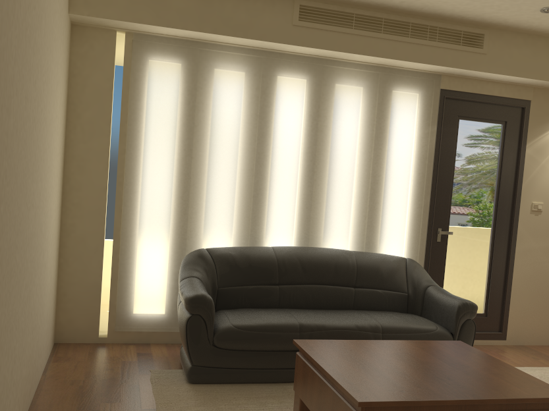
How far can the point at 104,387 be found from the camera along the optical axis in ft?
12.7

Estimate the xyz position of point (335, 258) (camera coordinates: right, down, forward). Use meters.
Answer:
(0.52, 0.45, 4.98)

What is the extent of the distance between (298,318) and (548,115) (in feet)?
11.4

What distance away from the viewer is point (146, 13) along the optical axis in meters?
4.56

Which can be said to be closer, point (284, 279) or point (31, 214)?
point (31, 214)

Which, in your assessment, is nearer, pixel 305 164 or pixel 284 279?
pixel 284 279

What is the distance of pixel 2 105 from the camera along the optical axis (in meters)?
2.21

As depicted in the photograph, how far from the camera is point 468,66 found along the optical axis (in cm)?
529

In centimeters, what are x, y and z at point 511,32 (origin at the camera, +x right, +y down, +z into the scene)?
(216, -158, 539)

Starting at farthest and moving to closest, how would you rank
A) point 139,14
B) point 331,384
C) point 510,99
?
point 510,99
point 139,14
point 331,384

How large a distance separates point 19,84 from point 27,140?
14.7 inches

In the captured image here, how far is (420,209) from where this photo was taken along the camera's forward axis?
5.56 meters

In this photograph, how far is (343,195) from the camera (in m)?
5.36

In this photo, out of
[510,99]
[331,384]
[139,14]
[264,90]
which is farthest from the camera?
[510,99]

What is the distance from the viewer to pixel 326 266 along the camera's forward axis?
4.91 m

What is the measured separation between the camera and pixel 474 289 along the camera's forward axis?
5.85 metres

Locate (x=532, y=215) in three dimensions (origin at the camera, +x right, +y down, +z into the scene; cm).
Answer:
(260, 10, 590)

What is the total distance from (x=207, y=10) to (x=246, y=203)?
5.33 feet

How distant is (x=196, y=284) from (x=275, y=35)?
2124mm

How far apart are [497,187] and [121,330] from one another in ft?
12.6

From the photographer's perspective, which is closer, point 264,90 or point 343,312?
point 343,312

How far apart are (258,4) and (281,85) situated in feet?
2.33

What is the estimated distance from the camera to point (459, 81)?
18.3 ft
